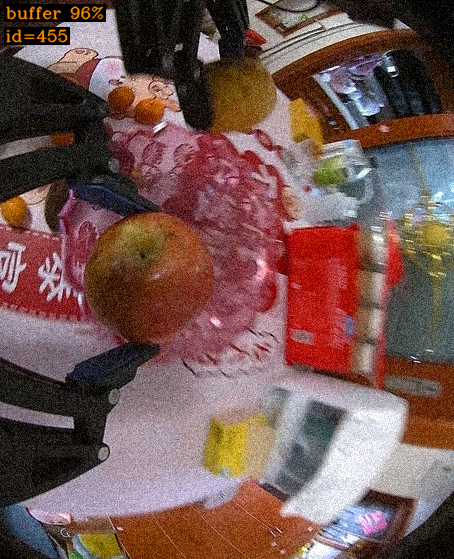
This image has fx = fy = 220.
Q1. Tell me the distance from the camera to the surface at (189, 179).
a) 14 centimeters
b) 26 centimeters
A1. b

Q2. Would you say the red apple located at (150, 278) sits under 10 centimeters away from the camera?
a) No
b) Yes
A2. b

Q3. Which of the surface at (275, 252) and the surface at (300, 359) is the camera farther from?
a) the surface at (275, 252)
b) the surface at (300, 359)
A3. b

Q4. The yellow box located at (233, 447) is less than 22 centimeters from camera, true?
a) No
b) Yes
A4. a

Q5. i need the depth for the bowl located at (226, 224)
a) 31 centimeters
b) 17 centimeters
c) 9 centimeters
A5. a

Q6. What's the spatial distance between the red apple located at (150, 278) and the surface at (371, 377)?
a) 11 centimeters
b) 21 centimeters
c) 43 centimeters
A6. c

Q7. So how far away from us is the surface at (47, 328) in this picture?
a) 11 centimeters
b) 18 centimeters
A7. b

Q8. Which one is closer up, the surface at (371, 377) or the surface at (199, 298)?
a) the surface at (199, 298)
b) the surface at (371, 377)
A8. a

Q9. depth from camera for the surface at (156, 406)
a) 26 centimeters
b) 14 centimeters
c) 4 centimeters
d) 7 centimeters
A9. a

